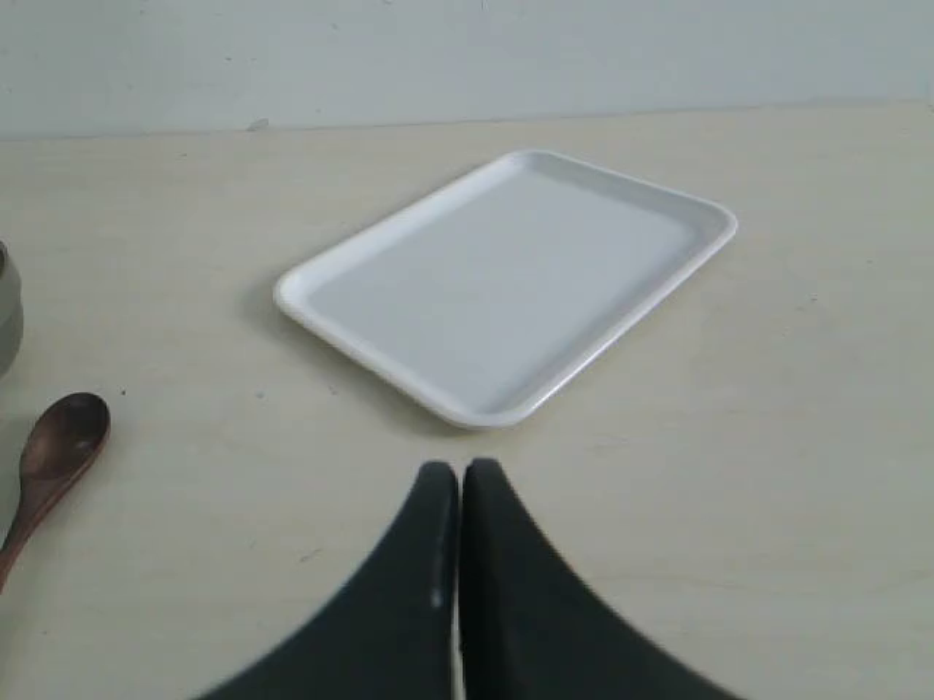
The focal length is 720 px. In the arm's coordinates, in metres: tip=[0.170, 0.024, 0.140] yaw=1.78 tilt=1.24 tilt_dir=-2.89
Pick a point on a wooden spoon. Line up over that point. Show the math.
Wooden spoon: pixel (54, 460)
Where the gripper would land: below the picture
Gap right in the picture ≈ -0.203 m
Gap up in the picture ≈ 0.147 m
Picture right, in the arm's axes = (cos(yaw), sin(yaw)) = (cos(1.78), sin(1.78)) = (-0.208, 0.978)
Picture up, in the arm's axes = (-sin(yaw), cos(yaw)) = (-0.978, -0.208)
Move = gap right · picture right + gap up · picture up = -0.203 · (-0.208, 0.978) + 0.147 · (-0.978, -0.208) = (-0.102, -0.229) m
Target = tip + move = (0.170, 0.024) + (-0.102, -0.229) = (0.068, -0.205) m
Distance to move = √((-0.102)² + (-0.229)²) = 0.251 m
Lined up before moving (within 0.02 m)? 0.251 ≥ 0.02, so no
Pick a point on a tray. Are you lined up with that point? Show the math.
Tray: pixel (504, 285)
Where the gripper would land: below the picture
Gap right in the picture ≈ 0.013 m
Gap up in the picture ≈ 0.281 m
Picture right, in the arm's axes = (cos(yaw), sin(yaw)) = (cos(1.78), sin(1.78)) = (-0.208, 0.978)
Picture up, in the arm's axes = (-sin(yaw), cos(yaw)) = (-0.978, -0.208)
Move = gap right · picture right + gap up · picture up = 0.013 · (-0.208, 0.978) + 0.281 · (-0.978, -0.208) = (-0.278, -0.046) m
Target = tip + move = (0.170, 0.024) + (-0.278, -0.046) = (-0.108, -0.022) m
Distance to move = √((-0.278)² + (-0.046)²) = 0.282 m
Lined up (within 0.02 m)? 0.282 ≥ 0.02, so no
